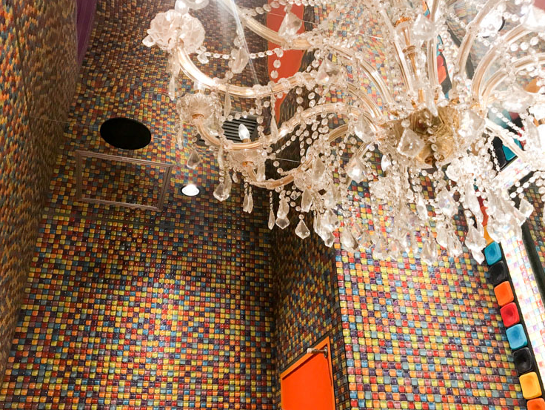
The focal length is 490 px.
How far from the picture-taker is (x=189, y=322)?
3.52m

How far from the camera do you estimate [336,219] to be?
1863 mm

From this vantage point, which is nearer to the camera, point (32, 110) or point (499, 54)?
point (499, 54)

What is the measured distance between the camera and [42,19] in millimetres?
2746

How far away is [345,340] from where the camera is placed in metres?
2.66

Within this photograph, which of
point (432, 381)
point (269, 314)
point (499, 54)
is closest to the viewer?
point (499, 54)

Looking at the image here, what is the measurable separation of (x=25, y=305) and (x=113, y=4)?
9.20 ft

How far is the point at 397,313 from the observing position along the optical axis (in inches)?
112

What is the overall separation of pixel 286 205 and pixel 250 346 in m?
1.97

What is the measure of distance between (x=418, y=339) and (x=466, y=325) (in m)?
0.34

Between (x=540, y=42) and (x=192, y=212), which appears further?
(x=192, y=212)

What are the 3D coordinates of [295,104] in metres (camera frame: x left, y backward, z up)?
(-0.17, -3.69, 0.75)

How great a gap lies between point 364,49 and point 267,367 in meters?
2.32

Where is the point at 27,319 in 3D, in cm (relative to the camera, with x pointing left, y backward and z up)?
(163, -323, -76)

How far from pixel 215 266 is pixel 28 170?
1493 millimetres

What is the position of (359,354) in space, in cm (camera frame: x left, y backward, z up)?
(-47, -264, -80)

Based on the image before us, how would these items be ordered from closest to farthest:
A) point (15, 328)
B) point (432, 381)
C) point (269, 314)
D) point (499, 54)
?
point (499, 54) → point (432, 381) → point (15, 328) → point (269, 314)

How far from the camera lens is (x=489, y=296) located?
3.06 meters

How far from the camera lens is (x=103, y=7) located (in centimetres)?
445

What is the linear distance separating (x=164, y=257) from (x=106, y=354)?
0.80 metres

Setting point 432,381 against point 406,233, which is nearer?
point 406,233

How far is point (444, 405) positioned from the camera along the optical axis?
2.63 m

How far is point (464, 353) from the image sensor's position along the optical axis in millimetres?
2823
